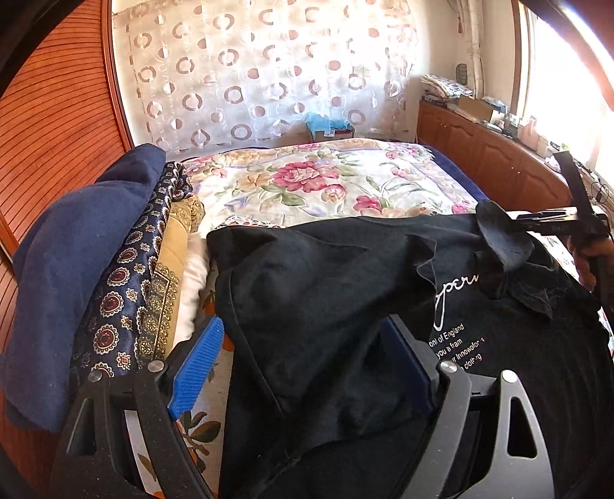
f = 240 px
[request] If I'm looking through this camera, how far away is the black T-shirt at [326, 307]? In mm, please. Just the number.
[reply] 165
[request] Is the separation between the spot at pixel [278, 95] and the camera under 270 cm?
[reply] yes
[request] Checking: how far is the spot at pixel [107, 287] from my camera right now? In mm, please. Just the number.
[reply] 95
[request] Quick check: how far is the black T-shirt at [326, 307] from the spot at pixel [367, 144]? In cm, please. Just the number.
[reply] 121.1
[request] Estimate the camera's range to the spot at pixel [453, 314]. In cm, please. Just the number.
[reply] 17.5
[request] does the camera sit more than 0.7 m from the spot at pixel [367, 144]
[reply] yes
